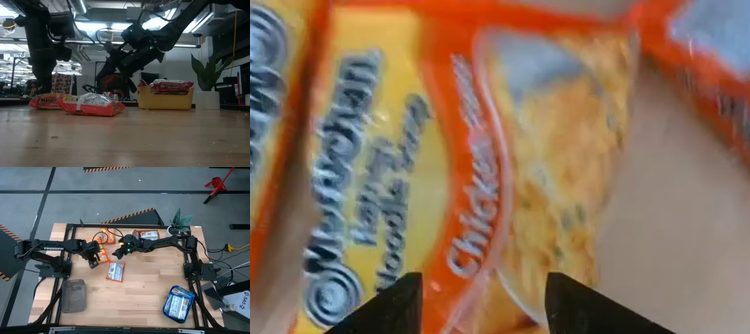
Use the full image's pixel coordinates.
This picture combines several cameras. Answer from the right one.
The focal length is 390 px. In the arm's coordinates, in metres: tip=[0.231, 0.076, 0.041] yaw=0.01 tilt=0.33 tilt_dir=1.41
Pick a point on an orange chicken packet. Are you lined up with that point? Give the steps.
Orange chicken packet: at (455, 190)
Going straight down, the gripper lands at: (475, 278)
Gap right in the image ≈ -0.007 m
Gap up in the image ≈ 0.028 m
Image right, in the arm's axes = (cos(yaw), sin(yaw)) = (cos(0.01), sin(0.01)) = (1.000, 0.010)
Image up, in the arm's axes = (-sin(yaw), cos(yaw)) = (-0.010, 1.000)
Move = gap right × image right + gap up × image up = -0.007 × (1.000, 0.010) + 0.028 × (-0.010, 1.000) = (-0.007, 0.028) m
Target = tip + move = (0.231, 0.076) + (-0.007, 0.028) = (0.224, 0.104) m
Length of the move = √((-0.007)² + 0.028²) = 0.029 m
Lined up (within 0.02 m)? 0.029 ≥ 0.02, so no
